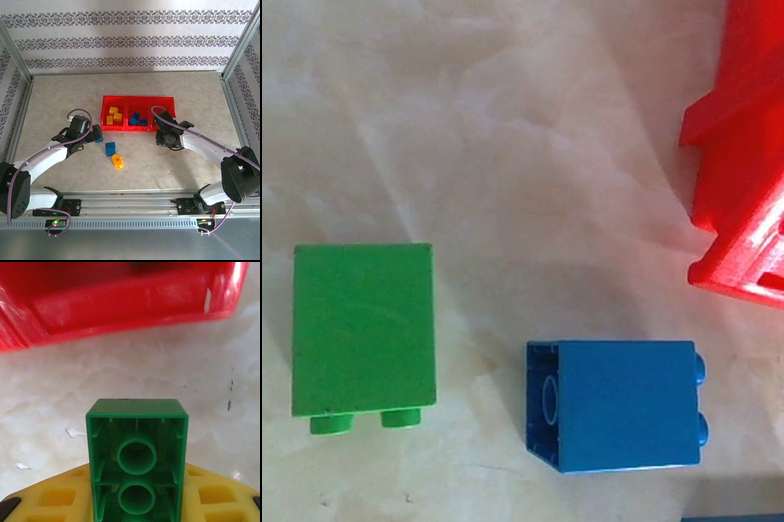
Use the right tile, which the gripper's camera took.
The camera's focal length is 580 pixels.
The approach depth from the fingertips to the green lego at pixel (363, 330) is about 3.8 centimetres.
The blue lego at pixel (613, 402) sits 5.5 centimetres from the gripper's fingertips.
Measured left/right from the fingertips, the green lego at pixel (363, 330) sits 3.9 centimetres left.
